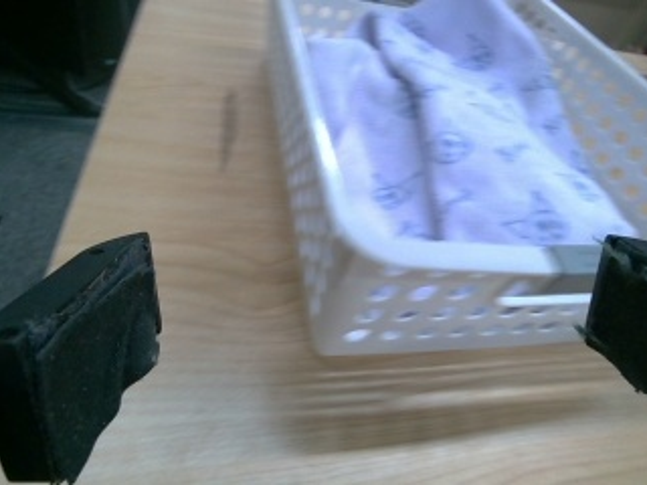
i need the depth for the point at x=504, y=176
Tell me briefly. The point at x=504, y=176 is at a depth of 214 mm.
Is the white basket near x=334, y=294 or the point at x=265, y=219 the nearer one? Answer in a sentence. Of the white basket near x=334, y=294 and the point at x=265, y=219, the lower depth value goes to the white basket near x=334, y=294.
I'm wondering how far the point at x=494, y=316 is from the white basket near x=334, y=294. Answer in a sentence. The 3D distance between the white basket near x=334, y=294 and the point at x=494, y=316 comes to 66 mm.
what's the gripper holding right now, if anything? it isn't holding anything.
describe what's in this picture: a white plastic basket with holes in its sides sits on a light wood surface with a pale purple patterned cloth inside, and two black gripper jaws show at the edges.
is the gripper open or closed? the gripper is open.
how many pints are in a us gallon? 8 pints
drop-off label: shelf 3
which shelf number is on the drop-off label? the label says shelf 3.
